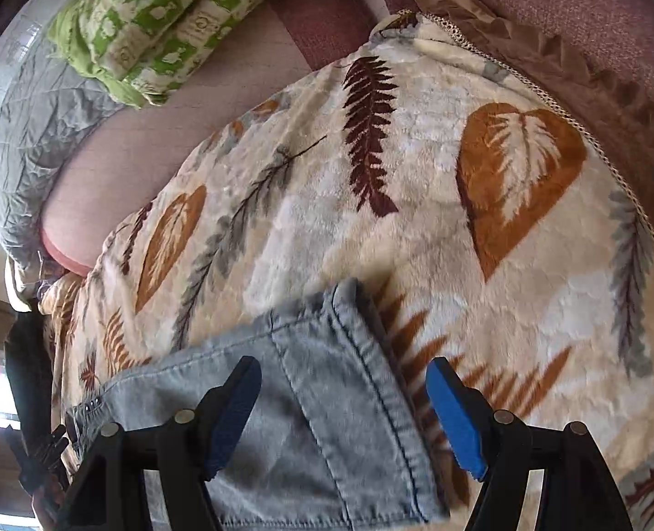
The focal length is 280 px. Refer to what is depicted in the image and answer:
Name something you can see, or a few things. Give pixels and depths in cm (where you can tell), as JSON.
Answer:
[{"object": "green patterned cloth", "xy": [167, 21]}, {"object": "blanket", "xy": [428, 236], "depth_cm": 17.5}]

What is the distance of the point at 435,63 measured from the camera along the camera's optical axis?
22.3 centimetres

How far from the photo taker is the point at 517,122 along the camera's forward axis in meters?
0.17

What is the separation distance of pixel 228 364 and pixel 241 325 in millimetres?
33

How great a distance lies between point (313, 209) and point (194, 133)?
0.907 feet

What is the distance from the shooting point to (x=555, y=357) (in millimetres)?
119

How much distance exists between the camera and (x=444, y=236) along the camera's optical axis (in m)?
0.17

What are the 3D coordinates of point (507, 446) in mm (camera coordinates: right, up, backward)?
(48, -47, -52)

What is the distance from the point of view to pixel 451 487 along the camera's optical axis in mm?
119

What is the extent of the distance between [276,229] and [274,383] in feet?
0.39

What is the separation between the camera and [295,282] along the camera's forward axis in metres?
0.20

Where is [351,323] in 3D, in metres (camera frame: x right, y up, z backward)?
(0.015, -0.035, -0.166)

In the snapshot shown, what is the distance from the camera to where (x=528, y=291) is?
13.8 cm

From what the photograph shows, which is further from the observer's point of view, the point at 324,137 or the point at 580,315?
the point at 324,137

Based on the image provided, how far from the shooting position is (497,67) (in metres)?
0.20

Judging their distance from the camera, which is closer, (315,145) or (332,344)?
(332,344)

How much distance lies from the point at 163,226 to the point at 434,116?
0.34 metres

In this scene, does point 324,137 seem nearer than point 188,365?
No
